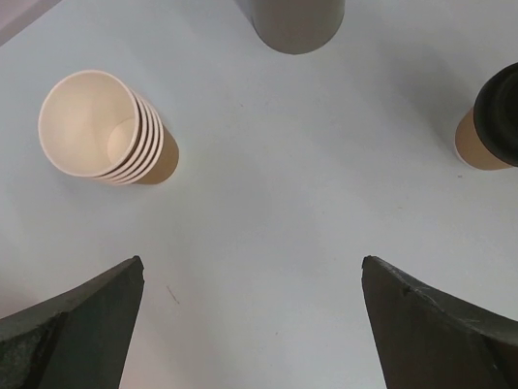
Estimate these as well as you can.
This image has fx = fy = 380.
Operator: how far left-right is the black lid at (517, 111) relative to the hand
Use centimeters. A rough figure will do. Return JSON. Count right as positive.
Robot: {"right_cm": 21}
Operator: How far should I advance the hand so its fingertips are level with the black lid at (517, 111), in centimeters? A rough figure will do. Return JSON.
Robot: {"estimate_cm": 17}
